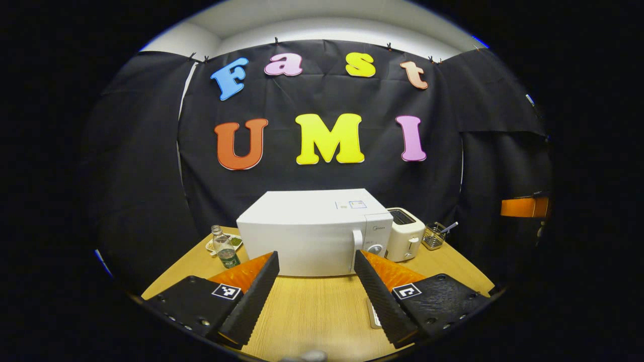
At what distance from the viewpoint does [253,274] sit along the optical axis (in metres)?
0.099

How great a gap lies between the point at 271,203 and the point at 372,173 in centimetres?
54.3

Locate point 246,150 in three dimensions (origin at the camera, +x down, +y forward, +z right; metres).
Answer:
(-0.194, 0.753, -0.382)

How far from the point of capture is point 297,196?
0.550 meters

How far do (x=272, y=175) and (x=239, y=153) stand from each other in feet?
0.739

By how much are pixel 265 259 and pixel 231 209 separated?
78.8 centimetres

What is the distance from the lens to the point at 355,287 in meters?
0.374

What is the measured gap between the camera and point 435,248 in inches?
18.95

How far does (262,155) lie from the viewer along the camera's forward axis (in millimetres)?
766

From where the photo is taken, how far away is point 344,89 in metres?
0.740

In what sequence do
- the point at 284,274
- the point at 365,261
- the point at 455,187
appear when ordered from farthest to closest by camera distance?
the point at 455,187
the point at 284,274
the point at 365,261

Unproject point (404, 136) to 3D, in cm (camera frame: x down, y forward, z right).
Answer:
(-29.2, 75.9, 45.6)

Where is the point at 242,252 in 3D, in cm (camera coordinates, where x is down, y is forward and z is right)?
(31.5, 53.6, -31.3)

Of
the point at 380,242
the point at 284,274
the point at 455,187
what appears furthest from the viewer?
the point at 455,187

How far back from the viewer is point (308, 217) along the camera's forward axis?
375 mm

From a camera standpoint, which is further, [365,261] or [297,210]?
[297,210]

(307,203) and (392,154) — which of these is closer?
(307,203)

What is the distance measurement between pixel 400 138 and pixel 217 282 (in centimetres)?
92.3

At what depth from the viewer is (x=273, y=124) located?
748mm

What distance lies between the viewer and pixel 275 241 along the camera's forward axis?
374mm

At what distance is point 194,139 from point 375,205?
3.206ft

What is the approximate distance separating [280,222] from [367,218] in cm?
20.6

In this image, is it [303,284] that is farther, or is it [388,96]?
[388,96]
